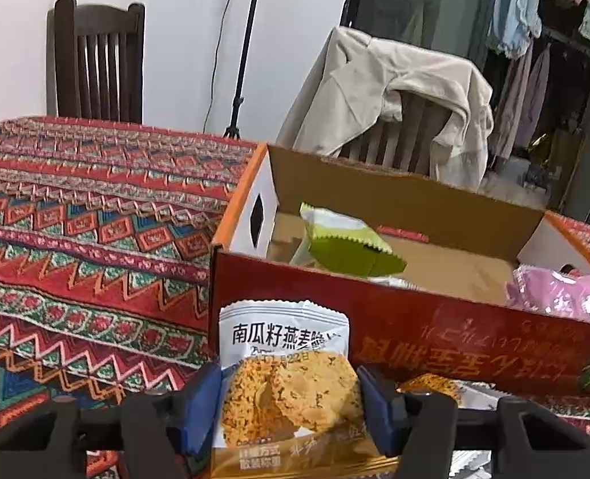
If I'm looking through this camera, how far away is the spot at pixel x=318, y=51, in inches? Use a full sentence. In this image, the depth of the spot at pixel x=318, y=51 is roughly 69.5 in.
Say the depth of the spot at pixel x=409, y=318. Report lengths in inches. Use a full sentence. From where the picture was taken, the spot at pixel x=409, y=318 is about 8.9 in away.
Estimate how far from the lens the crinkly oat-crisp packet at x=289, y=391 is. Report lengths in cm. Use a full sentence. From the viewpoint of this photo, the crinkly oat-crisp packet at x=289, y=391 is 12.9 cm away.
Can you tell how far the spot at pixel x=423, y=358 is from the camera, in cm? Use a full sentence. From the lens, the spot at pixel x=423, y=358 is about 24.2 cm away.
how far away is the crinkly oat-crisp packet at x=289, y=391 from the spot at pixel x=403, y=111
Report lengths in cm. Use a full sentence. The real-world distance between the spot at pixel x=403, y=111 and the crinkly oat-crisp packet at x=289, y=391 is approximately 115.7 cm.
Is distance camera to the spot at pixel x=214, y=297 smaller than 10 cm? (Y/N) N.
